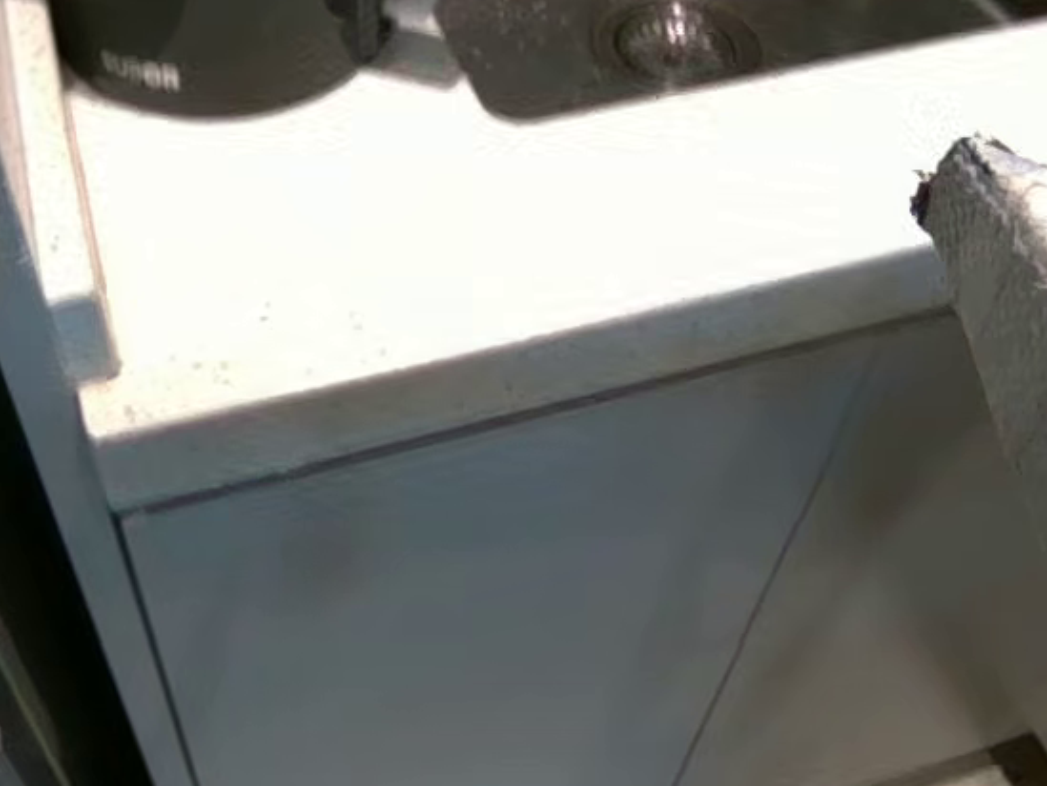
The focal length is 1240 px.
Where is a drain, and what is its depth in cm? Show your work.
Location: (668, 37)
Edges: (599, 49), (751, 34)
Size in pixels = √((751 − 599)² + (49 − 34)²) = 153 px
True size ≈ 11.0 cm
Depth = focal length × true size ÷ size in pixels = 1240 × 11.0 ÷ 153 = 89.2 cm
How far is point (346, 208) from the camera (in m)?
0.447
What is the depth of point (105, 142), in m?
0.471
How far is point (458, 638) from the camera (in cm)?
57.4
